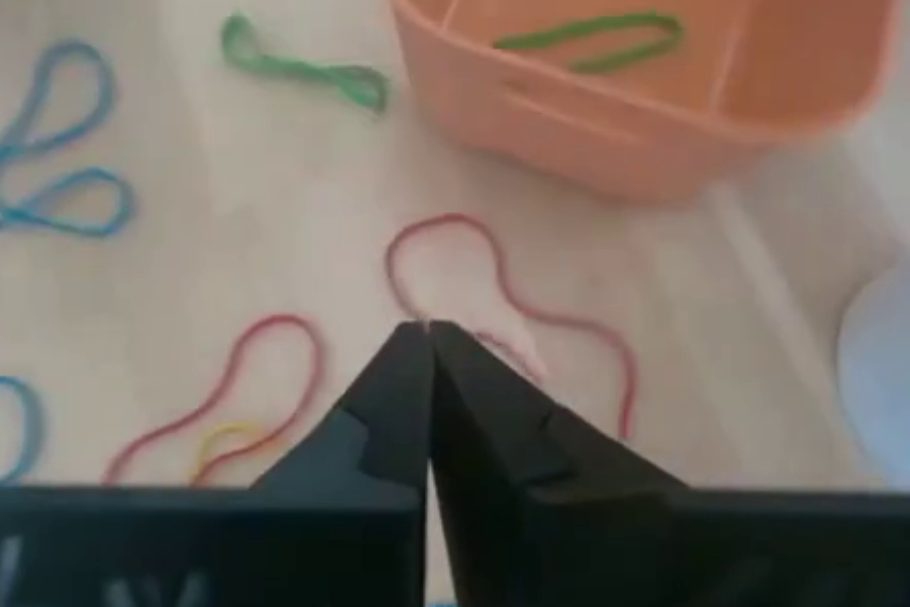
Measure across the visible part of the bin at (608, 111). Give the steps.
True size ≈ 13.2 cm
Edges: (401, 44), (888, 44)
Apparent size = 888 - 401 = 487 px
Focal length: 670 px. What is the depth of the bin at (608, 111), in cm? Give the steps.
Distance from the camera = focal length · true size / apparent size = 670 · 13.2 / 487 = 18.2 cm
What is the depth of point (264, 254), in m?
0.251
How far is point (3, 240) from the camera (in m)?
0.257
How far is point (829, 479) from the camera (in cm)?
21.6
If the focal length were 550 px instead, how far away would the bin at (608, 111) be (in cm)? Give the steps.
Distance from the camera = focal length · true size / apparent size = 550 · 13.2 / 487 = 14.9 cm
